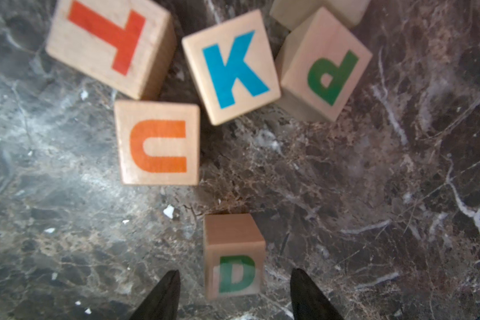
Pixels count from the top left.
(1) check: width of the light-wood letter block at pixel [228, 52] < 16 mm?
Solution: nope
